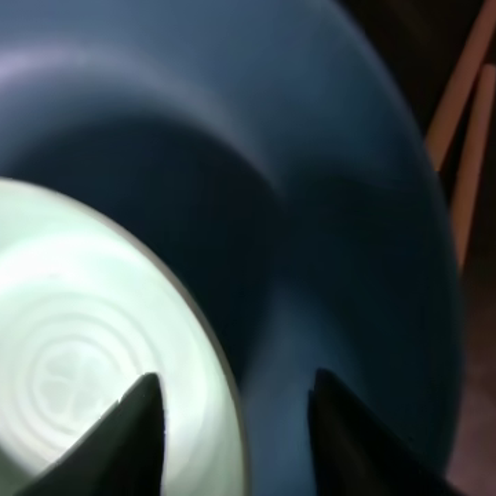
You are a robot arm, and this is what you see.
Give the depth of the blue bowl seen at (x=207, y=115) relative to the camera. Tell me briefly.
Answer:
Close to 4.6 inches.
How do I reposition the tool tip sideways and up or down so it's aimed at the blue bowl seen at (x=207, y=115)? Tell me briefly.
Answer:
0.2 inches to the left and 2.1 inches up, roughly.
